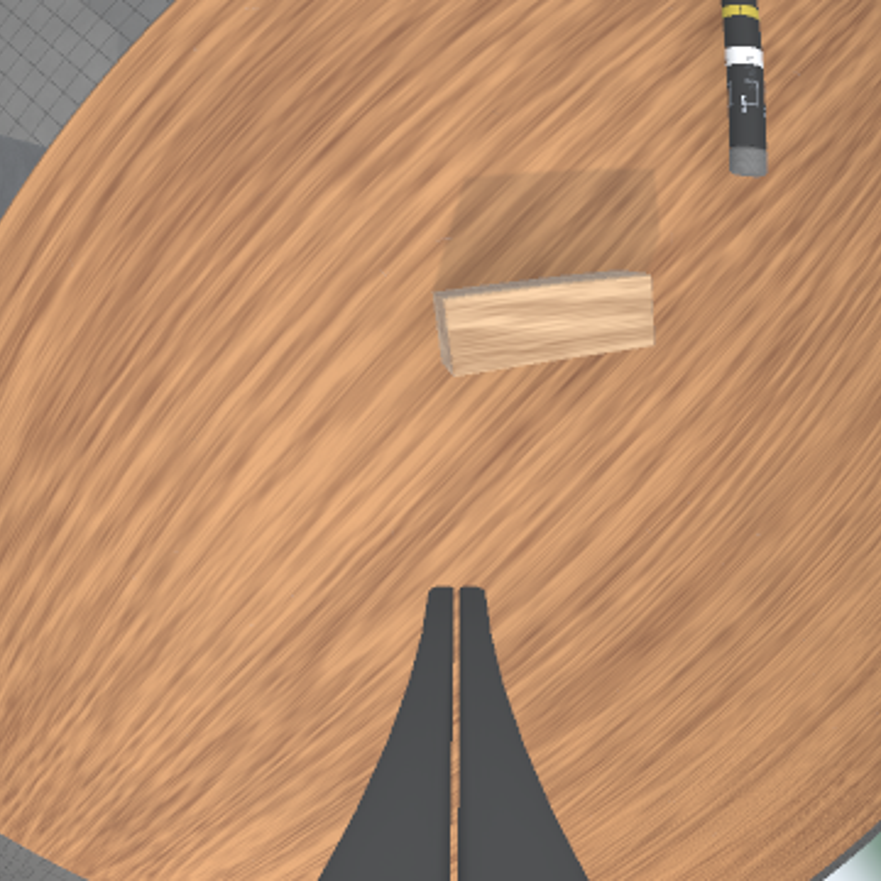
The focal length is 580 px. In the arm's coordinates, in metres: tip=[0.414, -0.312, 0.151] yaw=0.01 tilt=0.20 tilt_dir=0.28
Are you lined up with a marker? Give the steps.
Marker: pixel (745, 86)
Spot straight below the gripper: (399, 418)
Gap right in the image ≈ 0.141 m
Gap up in the image ≈ 0.146 m
Image right, in the arm's axes = (cos(yaw), sin(yaw)) = (cos(0.01), sin(0.01)) = (1.000, 0.010)
Image up, in the arm's axes = (-sin(yaw), cos(yaw)) = (-0.010, 1.000)
Move = gap right × image right + gap up × image up = 0.141 × (1.000, 0.010) + 0.146 × (-0.010, 1.000) = (0.140, 0.147) m
New position = tip + move = (0.414, -0.312) + (0.140, 0.147) = (0.554, -0.165) m
Length of the move = √(0.140² + 0.147²) = 0.203 m
Lined up (within 0.02 m)? 0.203 ≥ 0.02, so no
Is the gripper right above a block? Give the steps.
Block: pixel (544, 319)
Spot straight below the gripper: (399, 418)
Gap right in the image ≈ 0.048 m
Gap up in the image ≈ 0.043 m
Image right, in the arm's axes = (cos(yaw), sin(yaw)) = (cos(0.01), sin(0.01)) = (1.000, 0.010)
Image up, in the arm's axes = (-sin(yaw), cos(yaw)) = (-0.010, 1.000)
Move = gap right × image right + gap up × image up = 0.048 × (1.000, 0.010) + 0.043 × (-0.010, 1.000) = (0.048, 0.043) m
New position = tip + move = (0.414, -0.312) + (0.048, 0.043) = (0.462, -0.269) m
Length of the move = √(0.048² + 0.043²) = 0.064 m
Lined up (within 0.02 m)? 0.064 ≥ 0.02, so no
